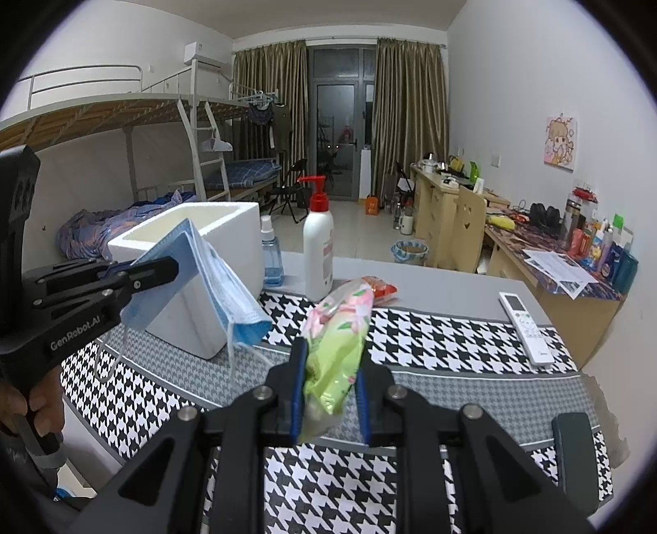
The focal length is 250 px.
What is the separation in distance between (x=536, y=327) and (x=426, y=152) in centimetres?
354.0

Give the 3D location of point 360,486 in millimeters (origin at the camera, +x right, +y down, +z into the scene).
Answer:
(29, 188, 171)

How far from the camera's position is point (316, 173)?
3.758 metres

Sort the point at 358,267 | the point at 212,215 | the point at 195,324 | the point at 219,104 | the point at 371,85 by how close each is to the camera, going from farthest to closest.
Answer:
1. the point at 371,85
2. the point at 219,104
3. the point at 358,267
4. the point at 212,215
5. the point at 195,324

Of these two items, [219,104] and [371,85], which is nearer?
[219,104]

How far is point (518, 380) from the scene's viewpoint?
256 millimetres

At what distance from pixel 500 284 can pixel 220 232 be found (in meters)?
0.544

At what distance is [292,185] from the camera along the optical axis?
121.81 inches

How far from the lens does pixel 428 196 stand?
2.296 meters

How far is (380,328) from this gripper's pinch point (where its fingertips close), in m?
0.246

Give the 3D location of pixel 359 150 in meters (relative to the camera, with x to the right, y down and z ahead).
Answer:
(0.468, -1.950, 3.434)

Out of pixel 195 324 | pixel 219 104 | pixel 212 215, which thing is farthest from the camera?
pixel 219 104

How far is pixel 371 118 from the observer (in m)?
3.161

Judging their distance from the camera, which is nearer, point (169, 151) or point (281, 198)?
point (169, 151)

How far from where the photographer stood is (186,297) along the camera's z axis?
0.788ft

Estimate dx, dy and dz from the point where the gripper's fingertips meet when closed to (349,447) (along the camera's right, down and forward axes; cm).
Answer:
(1.9, 12.8, 7.9)

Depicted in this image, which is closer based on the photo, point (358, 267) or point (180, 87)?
point (358, 267)

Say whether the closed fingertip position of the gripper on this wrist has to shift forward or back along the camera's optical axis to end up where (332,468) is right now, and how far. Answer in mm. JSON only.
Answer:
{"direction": "forward", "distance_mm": 59}

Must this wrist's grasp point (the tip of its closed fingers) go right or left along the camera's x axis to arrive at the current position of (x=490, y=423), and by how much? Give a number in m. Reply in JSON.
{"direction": "right", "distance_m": 0.046}

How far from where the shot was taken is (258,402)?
71 mm

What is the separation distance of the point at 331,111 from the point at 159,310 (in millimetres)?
3996

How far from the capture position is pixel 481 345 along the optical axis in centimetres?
32.0

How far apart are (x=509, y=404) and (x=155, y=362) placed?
0.477m

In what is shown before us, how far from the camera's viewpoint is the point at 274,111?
9.033 ft

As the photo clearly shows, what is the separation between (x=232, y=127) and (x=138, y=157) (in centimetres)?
194.3

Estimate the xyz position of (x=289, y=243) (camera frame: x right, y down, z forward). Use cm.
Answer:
(-39.0, -36.2, 244.5)

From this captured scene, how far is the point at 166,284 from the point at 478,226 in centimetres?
106.4
